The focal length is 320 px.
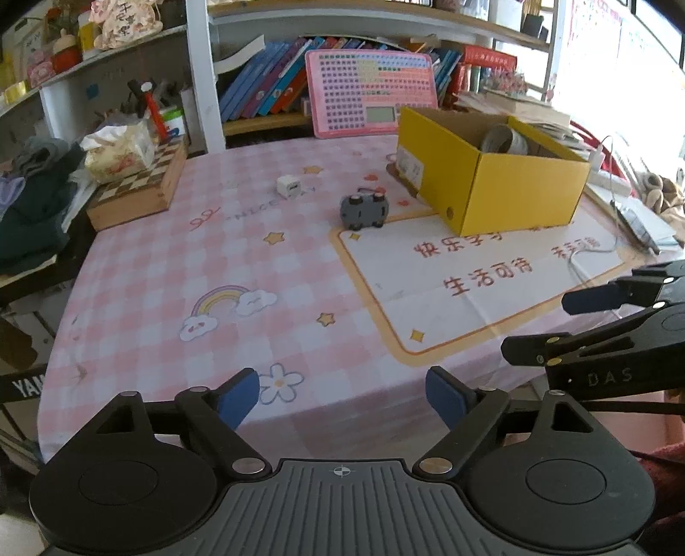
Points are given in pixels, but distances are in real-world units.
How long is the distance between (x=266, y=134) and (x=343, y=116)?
0.188 m

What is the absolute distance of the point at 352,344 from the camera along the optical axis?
0.281 m

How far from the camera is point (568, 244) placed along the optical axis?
0.399m

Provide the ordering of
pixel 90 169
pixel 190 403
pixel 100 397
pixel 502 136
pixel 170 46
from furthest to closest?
pixel 170 46 → pixel 502 136 → pixel 90 169 → pixel 100 397 → pixel 190 403

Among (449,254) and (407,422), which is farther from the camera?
(449,254)

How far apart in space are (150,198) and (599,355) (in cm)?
55.0

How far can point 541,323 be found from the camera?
0.970 feet

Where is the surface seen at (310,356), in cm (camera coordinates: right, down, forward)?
(-2.8, 5.2, 27.1)

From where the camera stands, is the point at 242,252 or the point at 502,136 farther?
the point at 502,136

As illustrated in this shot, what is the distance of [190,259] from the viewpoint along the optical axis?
0.361 m

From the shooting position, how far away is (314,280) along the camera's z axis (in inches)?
13.19

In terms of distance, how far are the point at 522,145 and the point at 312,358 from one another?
50.7 cm

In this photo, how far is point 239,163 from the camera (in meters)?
0.563

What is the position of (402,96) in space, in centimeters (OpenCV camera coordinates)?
(14.1, -47.3, 64.9)

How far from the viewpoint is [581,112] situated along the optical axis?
1067 millimetres

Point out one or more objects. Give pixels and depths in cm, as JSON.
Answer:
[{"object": "desk", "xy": [223, 265], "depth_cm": 35.3}]

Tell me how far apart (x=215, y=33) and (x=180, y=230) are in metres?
0.668

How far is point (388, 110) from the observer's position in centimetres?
65.5
